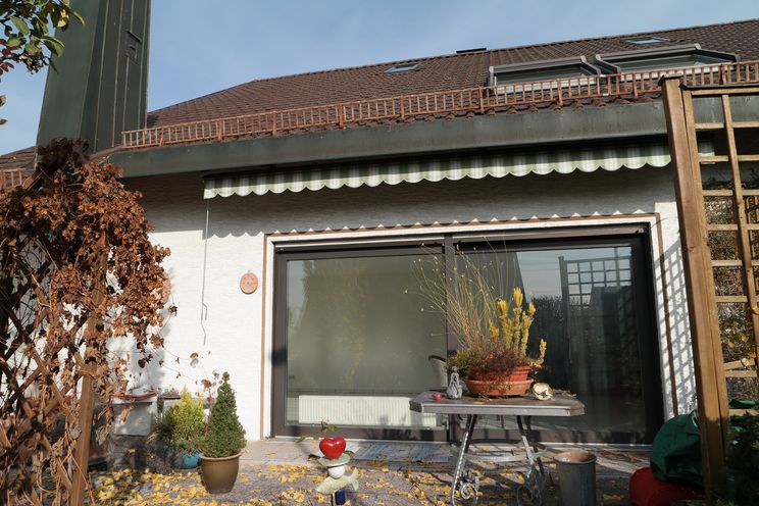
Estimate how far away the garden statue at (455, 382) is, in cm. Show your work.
Opposite edges: (457, 367), (451, 398)
Actual size ~ 24.8 cm
Apparent size = sqrt((457 - 451)**2 + (398 - 367)**2) = 32 px
Focal length ~ 510 px
Distance = focal length * actual size / apparent size = 510 * 24.8 / 32 = 395.2 cm
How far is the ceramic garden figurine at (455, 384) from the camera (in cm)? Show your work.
Opposite edges: (457, 367), (451, 398)
Actual size ~ 24.8 cm
Apparent size = sqrt((457 - 451)**2 + (398 - 367)**2) = 32 px
Distance = focal length * actual size / apparent size = 510 * 24.8 / 32 = 395.2 cm
